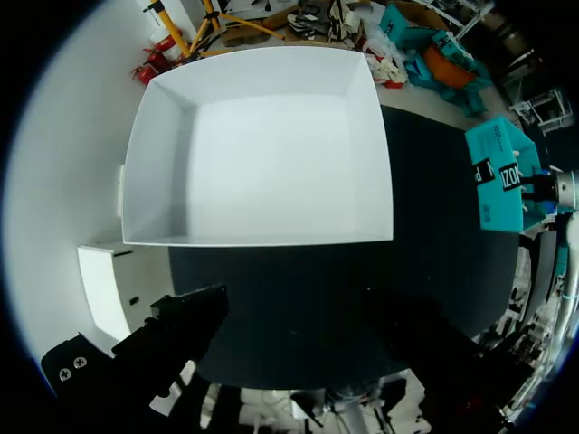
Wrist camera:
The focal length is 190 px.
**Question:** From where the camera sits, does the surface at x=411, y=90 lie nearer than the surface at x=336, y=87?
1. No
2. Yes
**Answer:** 1

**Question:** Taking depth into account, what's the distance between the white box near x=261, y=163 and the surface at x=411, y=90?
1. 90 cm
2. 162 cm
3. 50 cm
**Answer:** 2

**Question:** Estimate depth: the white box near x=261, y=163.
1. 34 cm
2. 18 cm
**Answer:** 1

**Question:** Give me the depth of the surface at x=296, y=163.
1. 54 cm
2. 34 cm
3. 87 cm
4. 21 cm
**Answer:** 2

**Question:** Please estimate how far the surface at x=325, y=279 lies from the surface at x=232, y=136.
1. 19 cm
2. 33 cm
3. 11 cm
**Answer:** 2

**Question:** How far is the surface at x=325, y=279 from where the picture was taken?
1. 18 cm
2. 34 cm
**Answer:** 2

